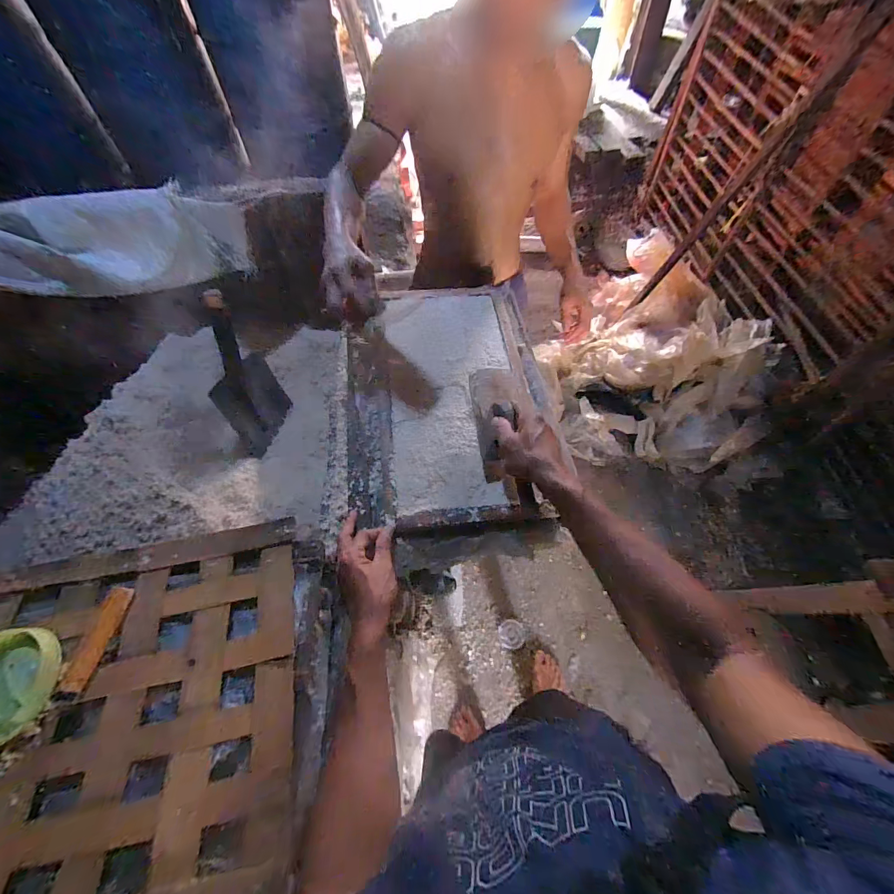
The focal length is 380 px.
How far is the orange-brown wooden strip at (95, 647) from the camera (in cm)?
42.3
